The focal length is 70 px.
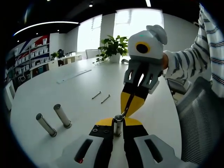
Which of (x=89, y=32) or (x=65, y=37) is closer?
(x=89, y=32)

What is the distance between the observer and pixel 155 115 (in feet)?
0.636

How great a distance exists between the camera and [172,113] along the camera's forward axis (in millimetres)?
192

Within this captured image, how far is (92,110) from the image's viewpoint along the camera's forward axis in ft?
0.665

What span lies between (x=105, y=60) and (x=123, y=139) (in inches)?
39.72

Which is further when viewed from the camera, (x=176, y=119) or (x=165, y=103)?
(x=165, y=103)

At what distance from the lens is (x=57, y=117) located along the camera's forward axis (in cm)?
15.0

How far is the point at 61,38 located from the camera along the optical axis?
3.227m

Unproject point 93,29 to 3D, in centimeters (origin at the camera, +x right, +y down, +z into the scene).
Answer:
(-109.6, -264.5, 261.4)

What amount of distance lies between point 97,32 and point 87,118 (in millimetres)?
3556

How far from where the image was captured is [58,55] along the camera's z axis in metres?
2.387

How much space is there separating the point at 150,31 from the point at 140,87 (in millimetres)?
119

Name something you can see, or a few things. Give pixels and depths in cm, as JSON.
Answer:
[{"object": "short metal pin", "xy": [118, 126], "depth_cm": 11.7}]

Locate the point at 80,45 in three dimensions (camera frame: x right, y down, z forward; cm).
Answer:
(-206.6, -223.3, 329.2)

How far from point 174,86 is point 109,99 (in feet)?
4.184

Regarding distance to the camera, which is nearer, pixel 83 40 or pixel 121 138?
pixel 121 138

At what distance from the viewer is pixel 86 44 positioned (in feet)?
10.203

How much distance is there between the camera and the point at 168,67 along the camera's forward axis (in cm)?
17.7
